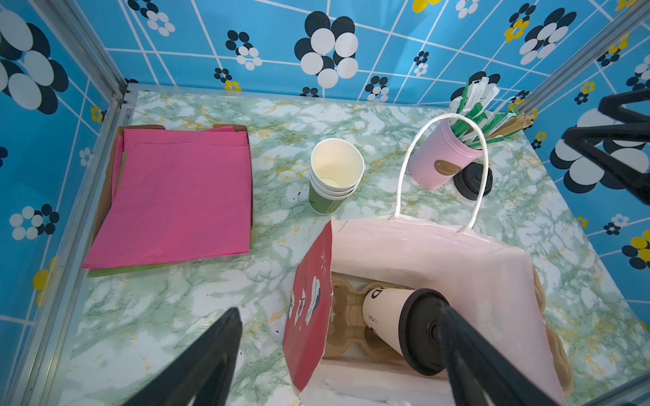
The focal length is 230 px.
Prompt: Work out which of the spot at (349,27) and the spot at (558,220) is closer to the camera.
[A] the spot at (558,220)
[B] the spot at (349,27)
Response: B

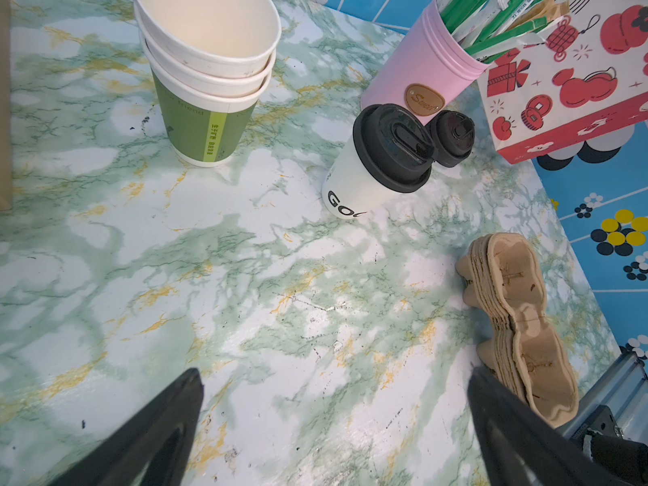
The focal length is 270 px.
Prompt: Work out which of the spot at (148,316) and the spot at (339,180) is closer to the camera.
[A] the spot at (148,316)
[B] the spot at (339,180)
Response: A

